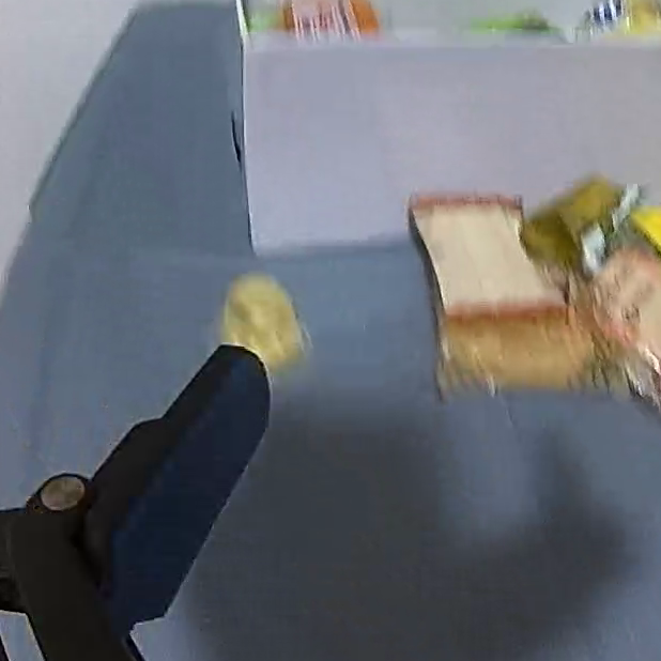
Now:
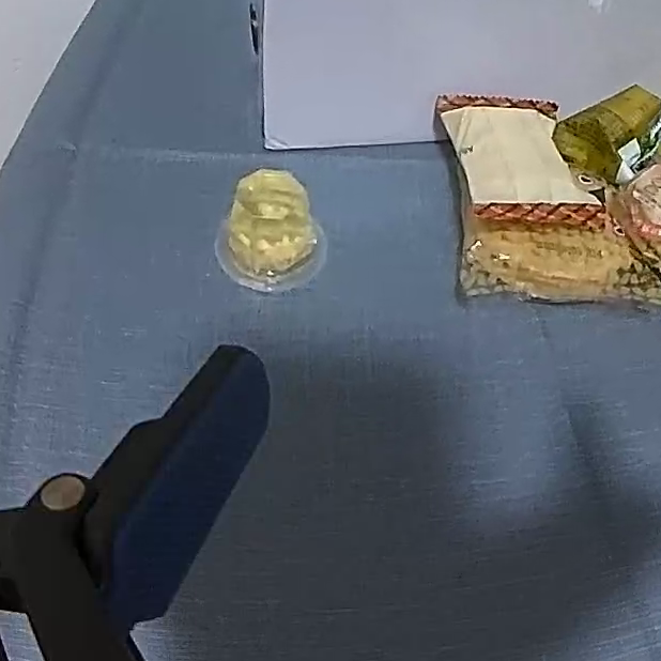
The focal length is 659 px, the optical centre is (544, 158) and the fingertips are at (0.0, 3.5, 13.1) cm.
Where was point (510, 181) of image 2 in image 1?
[478, 281]
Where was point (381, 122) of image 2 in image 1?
[359, 216]
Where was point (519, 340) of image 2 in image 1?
[489, 423]
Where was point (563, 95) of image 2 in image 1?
[526, 188]
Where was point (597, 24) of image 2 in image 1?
[558, 121]
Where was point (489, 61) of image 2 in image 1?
[457, 155]
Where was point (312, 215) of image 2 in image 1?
[298, 320]
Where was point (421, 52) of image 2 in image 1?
[393, 154]
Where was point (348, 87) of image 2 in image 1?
[325, 193]
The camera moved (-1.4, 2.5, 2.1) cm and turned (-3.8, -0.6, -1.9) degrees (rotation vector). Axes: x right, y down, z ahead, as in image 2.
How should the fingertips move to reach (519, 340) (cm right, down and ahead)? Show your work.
Same point in image 1: (489, 423)
Lens distortion: too large to triangulate
Depth by eye ≈ 25.0 cm
Right of the camera ≈ -1.0 cm
Down from the camera ≈ 7.1 cm
Offset = (right, down, depth) − fingertips = (-1.0, 7.1, 25.0) − (0.0, 3.5, 13.1) = (-1.0, 3.6, 11.9) cm
Between the fingers? no
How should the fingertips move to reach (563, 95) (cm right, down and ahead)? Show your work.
Same point in image 1: (526, 188)
Lens distortion: small
With the camera's turn undone = (526, 188) rotated by (3.8, 0.6, 1.9) degrees = (533, 144)
Disparity in y = 144 − 95 = 49 px
Pixels from centre = 144 − 158 = -14 px
Depth = (focal length × move down − pixels from centre × move ahead) ÷ disparity = (659 × 2.5 − (-14) × 2.1) ÷ 49 = (1647.5 − (-29.4)) ÷ 49 = 1676.9 ÷ 49 = 34.2 cm
Right of the camera = (x − centre x) × depth ÷ focal length = (563 − 544) × 34.2 ÷ 659 = 1.0 cm
Down from the camera = (y − centre y) × depth ÷ focal length = (95 − 158) × 34.2 ÷ 659 = -3.3 cm
Offset = (right, down, depth) − fingertips = (1.0, -3.3, 34.2) − (0.0, 3.5, 13.1) = (1.0, -6.8, 21.1) cm
Between the fingers? no
